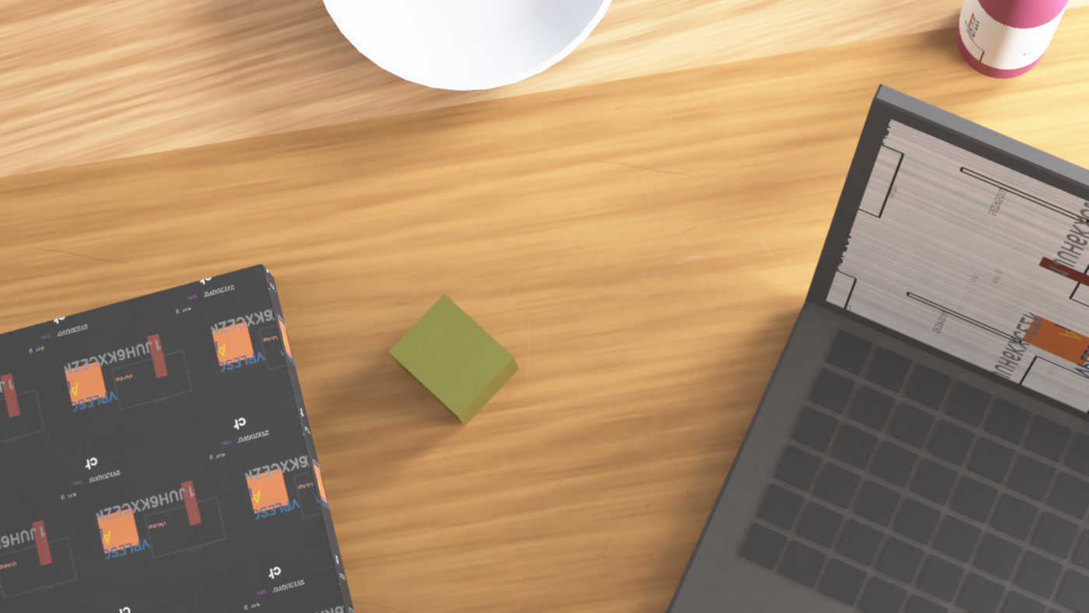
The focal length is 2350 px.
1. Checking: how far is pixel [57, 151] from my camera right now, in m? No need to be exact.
1.10 metres
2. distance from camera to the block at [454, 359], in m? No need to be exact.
1.04 metres
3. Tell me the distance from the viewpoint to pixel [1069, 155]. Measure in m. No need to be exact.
1.07 metres
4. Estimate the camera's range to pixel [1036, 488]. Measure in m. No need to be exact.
1.03 metres
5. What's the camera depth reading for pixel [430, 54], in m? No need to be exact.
1.09 metres
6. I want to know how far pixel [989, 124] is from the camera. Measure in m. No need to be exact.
1.08 metres
